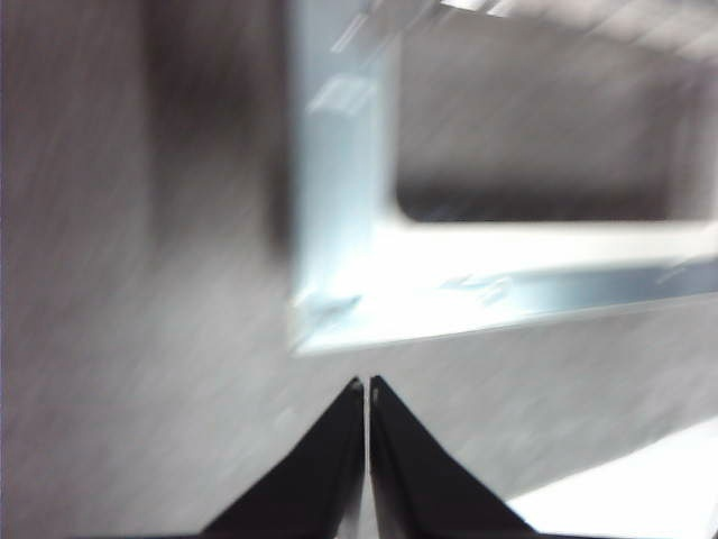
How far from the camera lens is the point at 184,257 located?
18.4 cm

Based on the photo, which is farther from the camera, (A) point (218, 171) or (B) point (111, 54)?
(A) point (218, 171)

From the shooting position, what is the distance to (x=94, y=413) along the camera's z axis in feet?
0.597

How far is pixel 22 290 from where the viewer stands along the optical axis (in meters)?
0.162

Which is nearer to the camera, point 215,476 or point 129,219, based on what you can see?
point 129,219

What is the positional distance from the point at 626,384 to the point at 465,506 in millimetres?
308

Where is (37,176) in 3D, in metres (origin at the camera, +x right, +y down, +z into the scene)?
(-0.102, -0.029, 0.158)

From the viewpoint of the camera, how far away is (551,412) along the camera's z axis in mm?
303

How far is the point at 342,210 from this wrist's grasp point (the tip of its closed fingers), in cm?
6.4

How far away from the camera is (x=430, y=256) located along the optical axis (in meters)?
0.187

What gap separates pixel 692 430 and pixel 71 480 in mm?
412

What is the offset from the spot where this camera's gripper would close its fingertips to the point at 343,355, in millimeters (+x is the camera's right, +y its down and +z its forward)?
(-12, 8, 103)

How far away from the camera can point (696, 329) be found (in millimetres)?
358

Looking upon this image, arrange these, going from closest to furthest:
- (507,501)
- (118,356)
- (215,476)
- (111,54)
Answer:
(111,54) → (118,356) → (215,476) → (507,501)

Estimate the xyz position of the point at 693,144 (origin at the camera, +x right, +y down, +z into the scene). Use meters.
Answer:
(0.198, -0.076, 0.310)

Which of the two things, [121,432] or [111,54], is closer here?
[111,54]

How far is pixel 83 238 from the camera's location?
0.167m

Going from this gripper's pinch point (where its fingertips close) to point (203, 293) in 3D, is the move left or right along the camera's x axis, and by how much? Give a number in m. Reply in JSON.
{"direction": "left", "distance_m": 0.062}

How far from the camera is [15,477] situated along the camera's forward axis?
174mm

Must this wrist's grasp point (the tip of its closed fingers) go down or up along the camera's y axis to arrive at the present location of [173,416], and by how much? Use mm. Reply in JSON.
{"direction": "down", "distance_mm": 26}

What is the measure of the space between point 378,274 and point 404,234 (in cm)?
1.7

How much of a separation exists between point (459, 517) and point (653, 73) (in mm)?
293

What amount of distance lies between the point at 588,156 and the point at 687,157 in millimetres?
88

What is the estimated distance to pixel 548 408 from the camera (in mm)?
300

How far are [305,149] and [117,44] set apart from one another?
68mm

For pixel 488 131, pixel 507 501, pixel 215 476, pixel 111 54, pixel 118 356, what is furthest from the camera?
pixel 507 501

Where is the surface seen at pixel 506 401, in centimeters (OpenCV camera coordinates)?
(7.7, 7.3, 28.3)
